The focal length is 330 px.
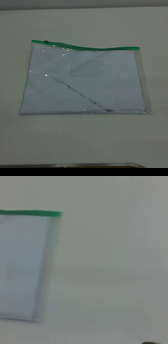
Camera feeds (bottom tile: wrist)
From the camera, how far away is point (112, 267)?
0.564 m

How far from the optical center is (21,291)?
541 mm

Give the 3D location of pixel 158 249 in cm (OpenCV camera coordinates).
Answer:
(12.9, -1.8, 58.5)

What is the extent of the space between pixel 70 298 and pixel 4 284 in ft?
0.380

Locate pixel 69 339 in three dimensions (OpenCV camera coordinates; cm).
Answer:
(-2.2, 12.2, 49.5)

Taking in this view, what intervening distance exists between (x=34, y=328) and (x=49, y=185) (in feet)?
1.031

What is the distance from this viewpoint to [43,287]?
0.545 metres

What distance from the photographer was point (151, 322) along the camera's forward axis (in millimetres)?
509

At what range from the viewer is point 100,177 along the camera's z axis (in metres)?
0.690

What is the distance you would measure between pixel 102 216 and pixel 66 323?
0.746 feet

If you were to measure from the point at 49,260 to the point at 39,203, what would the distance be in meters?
0.138

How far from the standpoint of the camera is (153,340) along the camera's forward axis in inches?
19.37

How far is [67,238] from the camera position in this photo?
0.601 meters

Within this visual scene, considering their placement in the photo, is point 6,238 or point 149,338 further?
point 6,238

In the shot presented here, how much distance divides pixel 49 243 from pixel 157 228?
19.8 centimetres

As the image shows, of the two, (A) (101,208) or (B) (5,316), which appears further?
(A) (101,208)

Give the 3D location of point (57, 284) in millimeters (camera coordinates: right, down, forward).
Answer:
(-44, 42, 547)

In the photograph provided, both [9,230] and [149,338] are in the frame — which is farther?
[9,230]

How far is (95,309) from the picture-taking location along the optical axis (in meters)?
0.522

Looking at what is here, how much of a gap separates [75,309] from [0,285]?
0.134 m

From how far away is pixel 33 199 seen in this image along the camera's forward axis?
2.158 ft
